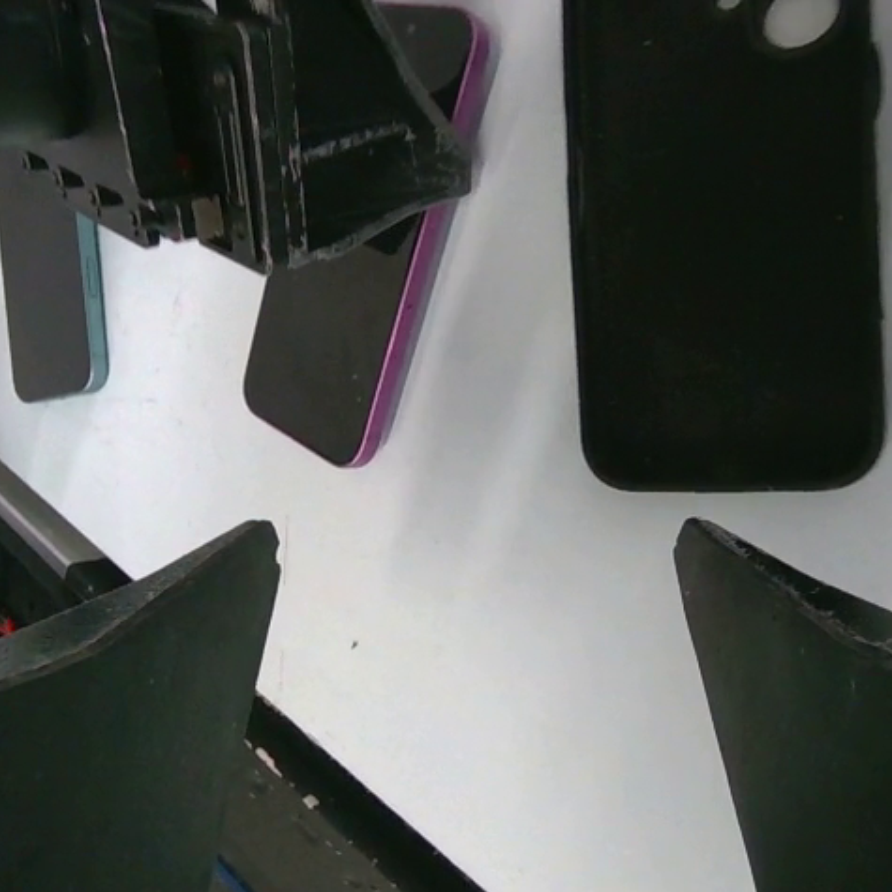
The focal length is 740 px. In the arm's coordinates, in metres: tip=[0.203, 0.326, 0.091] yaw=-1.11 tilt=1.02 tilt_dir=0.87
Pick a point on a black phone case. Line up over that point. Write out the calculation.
Black phone case: at (725, 169)
Spot straight below the gripper: (613, 500)
Gap right in the picture ≈ 0.034 m
Gap up in the picture ≈ 0.088 m
Picture right, in the arm's axes = (cos(yaw), sin(yaw)) = (cos(-1.11), sin(-1.11)) = (0.445, -0.896)
Picture up, in the arm's axes = (-sin(yaw), cos(yaw)) = (0.896, 0.445)
Move = gap right * picture right + gap up * picture up = 0.034 * (0.445, -0.896) + 0.088 * (0.896, 0.445) = (0.094, 0.009) m
Goal = tip + move = (0.203, 0.326) + (0.094, 0.009) = (0.297, 0.335) m
Distance to move = sqrt(0.094^2 + 0.009^2) = 0.094 m
Lined up already (within 0.02 m)? 0.094 >= 0.02, so no
